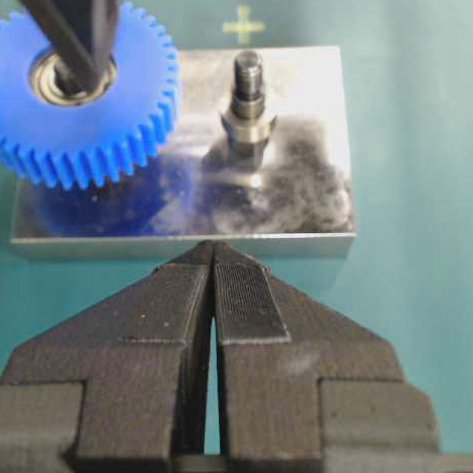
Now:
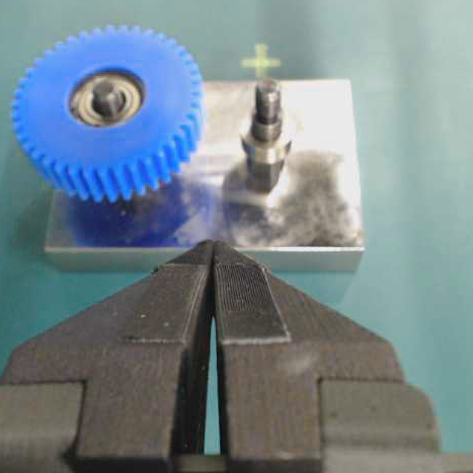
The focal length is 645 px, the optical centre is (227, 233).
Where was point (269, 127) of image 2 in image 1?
[251, 103]
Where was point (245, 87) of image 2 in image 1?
[225, 56]
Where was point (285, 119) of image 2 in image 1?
[268, 93]
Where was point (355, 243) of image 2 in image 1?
[345, 228]
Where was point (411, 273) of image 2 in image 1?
[406, 258]
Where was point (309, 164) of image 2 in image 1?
[295, 141]
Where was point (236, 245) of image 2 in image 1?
[219, 233]
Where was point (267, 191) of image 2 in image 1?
[251, 173]
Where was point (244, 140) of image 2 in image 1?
[224, 118]
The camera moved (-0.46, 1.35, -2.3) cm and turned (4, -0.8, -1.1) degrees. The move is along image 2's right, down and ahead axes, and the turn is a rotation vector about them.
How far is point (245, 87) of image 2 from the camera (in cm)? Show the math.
In image 1: (225, 56)
Lens distortion: small
Corrected for the turn = (225, 56) rotated by (-4, 0.8, 1.1) degrees = (237, 104)
Shift in y = 104 - 87 = 17 px
Pixels from centre = 104 - 233 = -129 px
Depth = (focal length · move down - pixels from centre · move ahead) / shift = (645 · 1.35 - (-129) · (-2.3)) / 17 = (870.75 - 296.7) / 17 = 574.05 / 17 = 33.8 cm
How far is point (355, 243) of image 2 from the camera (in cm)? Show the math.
In image 1: (345, 228)
Lens distortion: small
Corrected for the turn = (345, 228) rotated by (-4, 0.8, 1.1) degrees = (354, 275)
Shift in y = 275 - 243 = 32 px
Pixels from centre = 275 - 233 = 42 px
Depth = (focal length · move down - pixels from centre · move ahead) / shift = (645 · 1.35 - 42 · (-2.3)) / 32 = (870.75 - (-96.6)) / 32 = 967.35 / 32 = 30.2 cm
